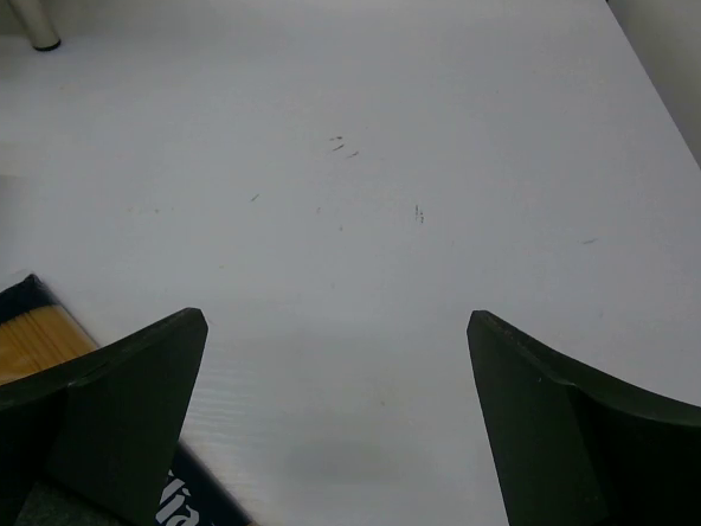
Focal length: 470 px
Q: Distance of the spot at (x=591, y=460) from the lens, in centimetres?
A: 7 cm.
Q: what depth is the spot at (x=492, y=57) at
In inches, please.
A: 17 in.
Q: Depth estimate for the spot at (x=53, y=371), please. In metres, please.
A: 0.09 m.
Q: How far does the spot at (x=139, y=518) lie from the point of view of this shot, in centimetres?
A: 11 cm.
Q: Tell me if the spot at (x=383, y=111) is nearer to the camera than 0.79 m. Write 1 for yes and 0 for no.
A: 1
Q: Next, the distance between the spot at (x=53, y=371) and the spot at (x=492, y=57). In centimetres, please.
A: 46 cm.
